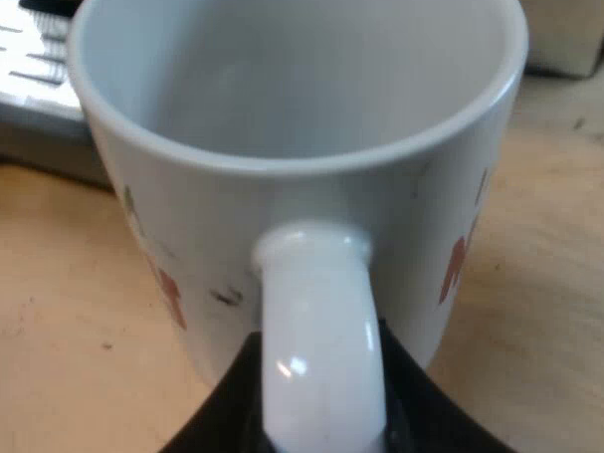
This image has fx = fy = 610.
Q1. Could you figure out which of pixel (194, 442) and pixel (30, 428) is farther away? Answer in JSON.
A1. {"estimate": "pixel (30, 428)"}

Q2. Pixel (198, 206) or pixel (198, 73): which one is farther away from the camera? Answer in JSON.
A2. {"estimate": "pixel (198, 73)"}

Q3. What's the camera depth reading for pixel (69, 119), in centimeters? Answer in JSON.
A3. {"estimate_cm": 31.4}

